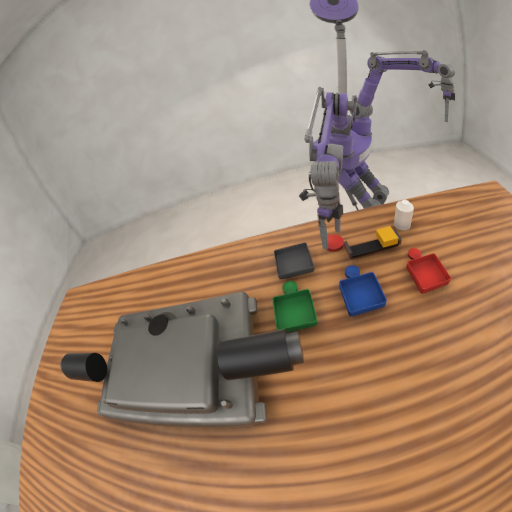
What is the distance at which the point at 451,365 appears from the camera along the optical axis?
41.3 centimetres

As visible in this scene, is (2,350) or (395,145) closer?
(2,350)

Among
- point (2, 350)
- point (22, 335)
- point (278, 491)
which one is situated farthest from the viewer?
point (22, 335)

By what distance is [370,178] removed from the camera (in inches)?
56.32

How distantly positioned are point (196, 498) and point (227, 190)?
2936mm

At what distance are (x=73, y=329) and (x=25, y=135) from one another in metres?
3.284

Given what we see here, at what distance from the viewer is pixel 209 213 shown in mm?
2656

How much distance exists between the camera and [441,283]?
546mm

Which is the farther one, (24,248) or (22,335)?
(24,248)

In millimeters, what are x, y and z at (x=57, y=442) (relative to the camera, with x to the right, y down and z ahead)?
(-746, 701, 478)

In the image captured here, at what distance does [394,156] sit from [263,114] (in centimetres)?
171.3

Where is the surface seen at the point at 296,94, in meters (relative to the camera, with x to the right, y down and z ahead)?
(0.444, -1.771, 2.198)

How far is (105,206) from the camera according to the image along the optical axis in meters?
2.973

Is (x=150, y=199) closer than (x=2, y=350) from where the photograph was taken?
No

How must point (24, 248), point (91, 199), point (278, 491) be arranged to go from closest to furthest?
point (278, 491) → point (24, 248) → point (91, 199)

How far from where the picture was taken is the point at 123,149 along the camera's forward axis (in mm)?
2447

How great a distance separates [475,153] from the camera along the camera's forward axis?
2.174 meters

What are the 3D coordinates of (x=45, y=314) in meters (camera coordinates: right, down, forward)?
(-2.825, 0.785, 2.282)

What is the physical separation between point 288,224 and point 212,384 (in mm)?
1802

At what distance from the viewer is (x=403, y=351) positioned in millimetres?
491

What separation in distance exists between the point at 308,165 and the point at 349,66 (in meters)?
1.365

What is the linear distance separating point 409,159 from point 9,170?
5312 millimetres

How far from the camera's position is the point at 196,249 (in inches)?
89.14
